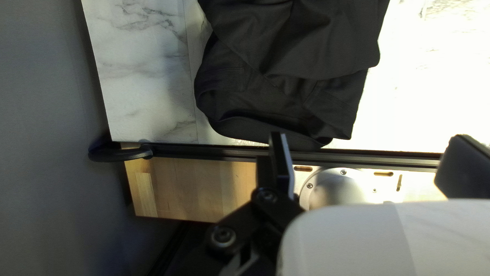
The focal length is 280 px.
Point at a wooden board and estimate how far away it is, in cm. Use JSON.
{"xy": [184, 189], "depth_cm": 50.6}
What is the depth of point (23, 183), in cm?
36.7
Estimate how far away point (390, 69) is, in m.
0.365
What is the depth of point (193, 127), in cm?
44.7
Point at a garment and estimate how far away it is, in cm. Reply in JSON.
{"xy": [291, 52], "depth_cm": 33.3}
